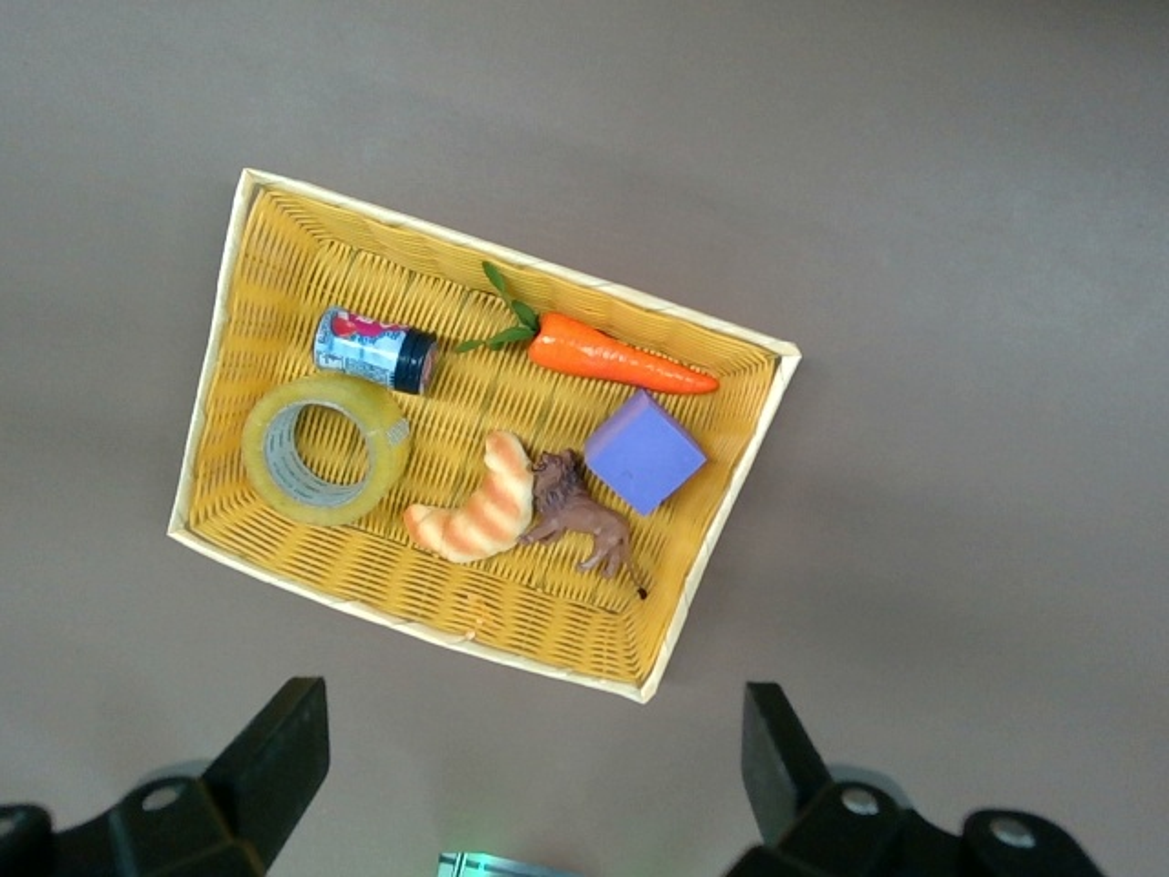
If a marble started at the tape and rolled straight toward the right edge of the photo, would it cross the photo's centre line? yes
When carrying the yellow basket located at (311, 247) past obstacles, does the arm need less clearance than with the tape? no
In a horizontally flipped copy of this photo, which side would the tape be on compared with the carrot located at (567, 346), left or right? right
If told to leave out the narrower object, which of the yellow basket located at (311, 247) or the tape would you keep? the yellow basket
